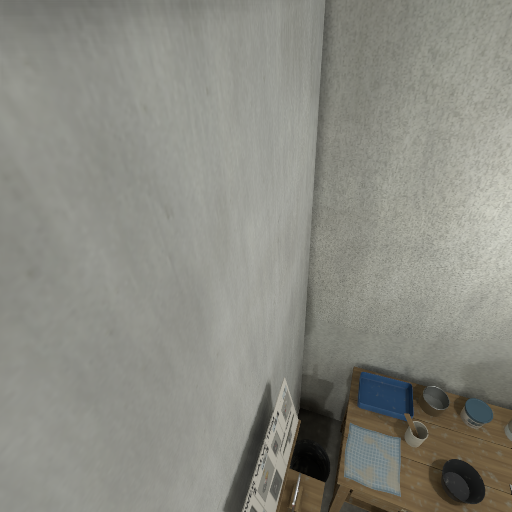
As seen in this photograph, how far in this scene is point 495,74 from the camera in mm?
787

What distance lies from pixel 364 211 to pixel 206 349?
0.883 metres

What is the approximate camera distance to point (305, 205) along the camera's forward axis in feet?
3.526

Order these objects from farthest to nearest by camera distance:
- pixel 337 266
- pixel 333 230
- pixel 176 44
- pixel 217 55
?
1. pixel 337 266
2. pixel 333 230
3. pixel 217 55
4. pixel 176 44

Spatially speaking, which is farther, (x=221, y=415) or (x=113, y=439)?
(x=221, y=415)

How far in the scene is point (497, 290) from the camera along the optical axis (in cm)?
117.4

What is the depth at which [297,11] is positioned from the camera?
611mm

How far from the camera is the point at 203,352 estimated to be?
47.9 centimetres

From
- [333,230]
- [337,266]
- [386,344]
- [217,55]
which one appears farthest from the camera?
[386,344]

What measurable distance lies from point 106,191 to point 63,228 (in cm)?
4.6

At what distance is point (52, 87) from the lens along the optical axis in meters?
0.191

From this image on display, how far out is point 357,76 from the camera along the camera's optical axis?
2.930 feet

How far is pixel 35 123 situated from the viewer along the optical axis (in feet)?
0.608

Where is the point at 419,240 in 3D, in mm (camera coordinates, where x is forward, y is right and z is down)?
(1155, 610, -58)

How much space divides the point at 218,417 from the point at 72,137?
0.561m

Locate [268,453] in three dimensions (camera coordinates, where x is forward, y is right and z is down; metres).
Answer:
(0.881, 0.036, 0.562)

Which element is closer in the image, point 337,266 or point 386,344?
point 337,266

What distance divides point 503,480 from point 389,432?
0.470 m

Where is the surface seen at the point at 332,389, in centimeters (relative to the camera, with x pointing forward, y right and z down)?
(206.7, 51.1, 89.2)

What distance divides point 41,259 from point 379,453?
171.4cm

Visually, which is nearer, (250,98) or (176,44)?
(176,44)

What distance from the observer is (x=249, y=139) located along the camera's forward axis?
49.9 centimetres

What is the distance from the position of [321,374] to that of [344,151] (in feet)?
4.832
